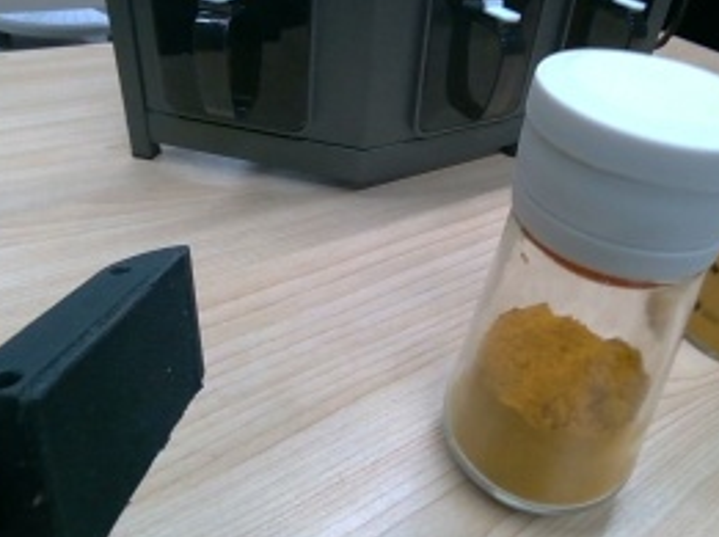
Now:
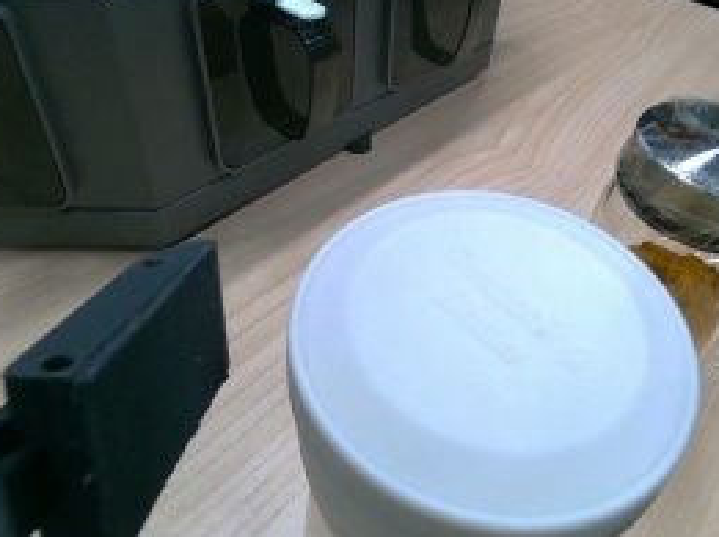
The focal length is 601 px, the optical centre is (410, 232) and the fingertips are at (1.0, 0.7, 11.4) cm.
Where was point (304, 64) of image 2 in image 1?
[495, 58]
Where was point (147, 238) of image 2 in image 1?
[350, 174]
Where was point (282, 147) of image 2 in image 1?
[462, 126]
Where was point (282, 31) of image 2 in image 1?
[482, 32]
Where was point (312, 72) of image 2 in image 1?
[501, 64]
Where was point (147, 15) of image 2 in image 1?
out of view
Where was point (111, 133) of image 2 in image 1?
[346, 78]
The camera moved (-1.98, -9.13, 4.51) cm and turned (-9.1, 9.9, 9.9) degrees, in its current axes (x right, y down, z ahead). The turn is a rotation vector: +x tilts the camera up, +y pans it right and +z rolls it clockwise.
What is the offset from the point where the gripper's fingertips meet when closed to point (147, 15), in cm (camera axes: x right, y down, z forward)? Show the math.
In image 1: out of view, so can't triangulate
Estimated depth ≈ 23.7 cm
Right of the camera ≈ -10.5 cm
Down from the camera ≈ -8.7 cm
From the fingertips = (right, down, depth) - fingertips = (-10.5, -8.7, 23.7) - (1.0, 0.7, 11.4) = (-11.5, -9.4, 12.3) cm
If I closed now, would that point be between the fingertips? no
